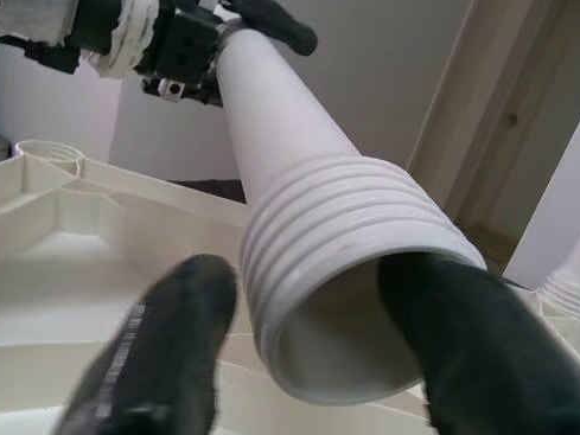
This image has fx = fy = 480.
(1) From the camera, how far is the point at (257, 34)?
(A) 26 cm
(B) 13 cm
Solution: (A) 26 cm
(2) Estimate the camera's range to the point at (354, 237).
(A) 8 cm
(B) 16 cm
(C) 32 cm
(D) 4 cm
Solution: (A) 8 cm
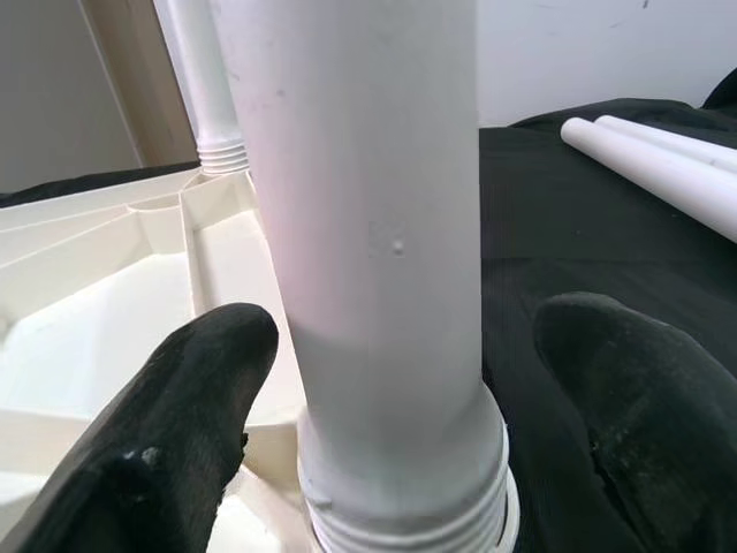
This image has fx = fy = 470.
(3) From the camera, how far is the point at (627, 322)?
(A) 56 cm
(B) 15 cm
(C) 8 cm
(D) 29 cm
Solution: (C) 8 cm
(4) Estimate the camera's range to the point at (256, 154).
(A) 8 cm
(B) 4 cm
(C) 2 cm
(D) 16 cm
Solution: (A) 8 cm
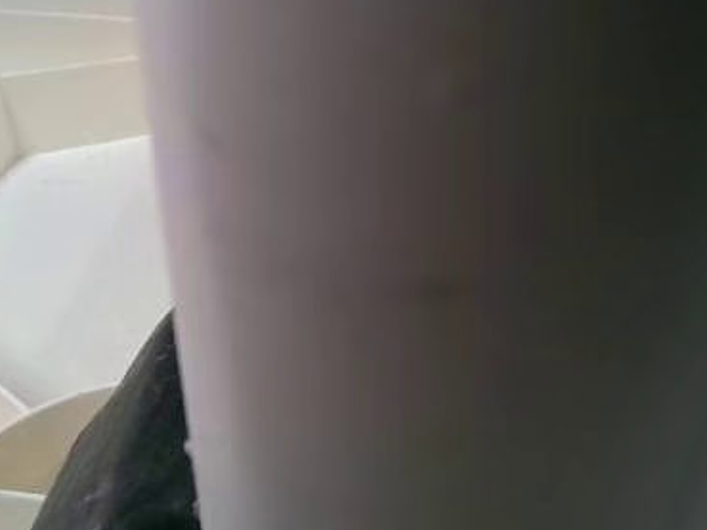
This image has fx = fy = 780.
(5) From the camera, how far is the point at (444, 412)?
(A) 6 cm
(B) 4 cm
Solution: (A) 6 cm
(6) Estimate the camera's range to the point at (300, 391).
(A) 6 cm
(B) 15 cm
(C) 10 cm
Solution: (A) 6 cm
